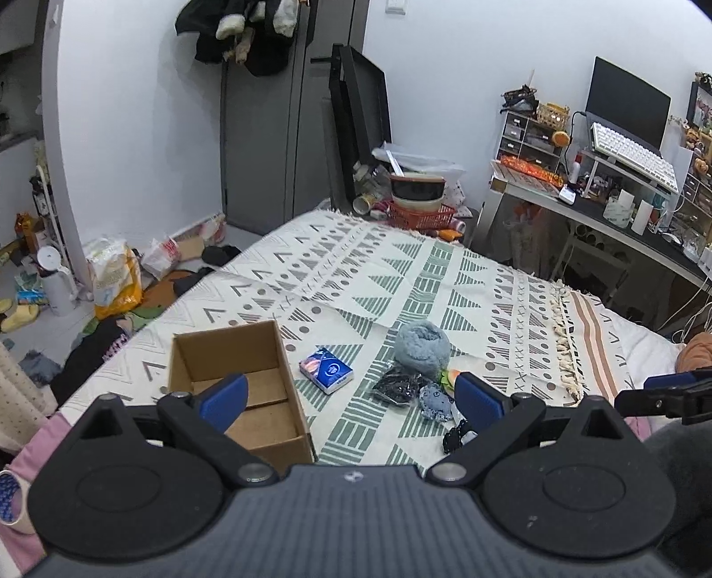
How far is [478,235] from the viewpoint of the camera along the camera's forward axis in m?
0.982

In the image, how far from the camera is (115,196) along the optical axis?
1106 millimetres

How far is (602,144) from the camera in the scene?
713 mm

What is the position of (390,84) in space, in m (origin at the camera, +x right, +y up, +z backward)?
(0.150, 0.841, -1.118)

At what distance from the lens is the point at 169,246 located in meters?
1.361

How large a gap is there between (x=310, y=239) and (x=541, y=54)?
3.447 feet

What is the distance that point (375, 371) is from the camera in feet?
1.670

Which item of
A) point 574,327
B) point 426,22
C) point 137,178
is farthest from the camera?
point 137,178

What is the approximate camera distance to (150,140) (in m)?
1.160

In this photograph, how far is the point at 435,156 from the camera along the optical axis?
1.194 metres

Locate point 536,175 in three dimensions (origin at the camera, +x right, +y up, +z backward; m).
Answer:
(0.572, 0.376, -0.868)

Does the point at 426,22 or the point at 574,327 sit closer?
the point at 574,327

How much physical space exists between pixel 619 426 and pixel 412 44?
54.07 inches

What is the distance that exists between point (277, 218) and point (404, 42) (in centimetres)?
109.8

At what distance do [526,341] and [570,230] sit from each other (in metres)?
0.669

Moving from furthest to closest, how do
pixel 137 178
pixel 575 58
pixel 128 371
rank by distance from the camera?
pixel 137 178
pixel 575 58
pixel 128 371

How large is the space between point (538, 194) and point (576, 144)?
1.555 feet

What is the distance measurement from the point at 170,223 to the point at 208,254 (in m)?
0.277

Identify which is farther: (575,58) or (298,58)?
(298,58)

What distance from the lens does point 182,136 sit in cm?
132.6

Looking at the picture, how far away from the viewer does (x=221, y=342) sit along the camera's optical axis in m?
0.439

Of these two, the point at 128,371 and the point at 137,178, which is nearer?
the point at 128,371

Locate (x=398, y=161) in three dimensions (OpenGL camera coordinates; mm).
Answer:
(145, 425, -980)
